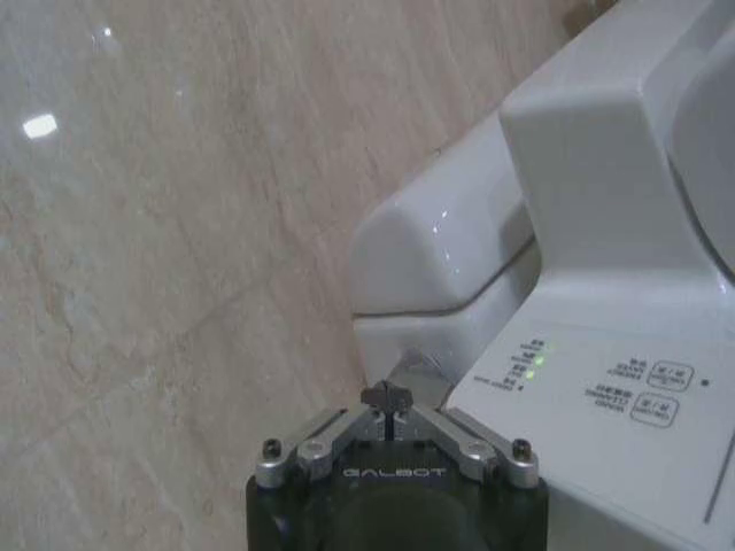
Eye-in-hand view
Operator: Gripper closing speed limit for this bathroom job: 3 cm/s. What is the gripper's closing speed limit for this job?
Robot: The gripper's closing speed limit is 3 cm/s.
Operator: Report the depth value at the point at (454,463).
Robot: 12.5 centimetres from the camera.
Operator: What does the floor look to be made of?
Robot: Polished stone or marble-look tile
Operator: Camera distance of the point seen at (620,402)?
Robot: Its depth is about 13.8 centimetres.
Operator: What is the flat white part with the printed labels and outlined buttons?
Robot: It's the control panel of an electronic bidet-style toilet seat.
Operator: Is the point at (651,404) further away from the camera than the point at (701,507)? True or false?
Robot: True
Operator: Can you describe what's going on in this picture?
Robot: A dark robotic gripper with metal linkages reaches in from the bottom edge, close to a glossy white toilet with an electronic seat. The seat's side panel has printed labels, buttons and small lit green lights. Shiny beige, veined tiles cover the floor on the left.
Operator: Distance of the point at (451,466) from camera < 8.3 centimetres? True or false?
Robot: False
